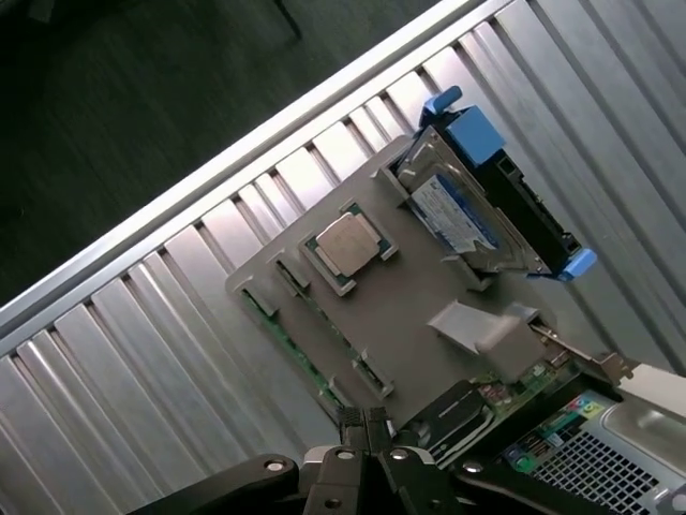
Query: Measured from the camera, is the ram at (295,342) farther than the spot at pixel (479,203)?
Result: Yes
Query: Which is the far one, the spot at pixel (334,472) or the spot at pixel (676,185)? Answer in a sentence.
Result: I'd go with the spot at pixel (676,185).
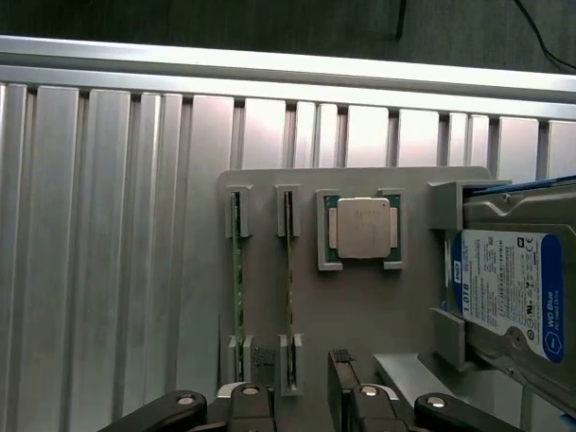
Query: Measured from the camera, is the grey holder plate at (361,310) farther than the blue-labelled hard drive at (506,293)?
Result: Yes
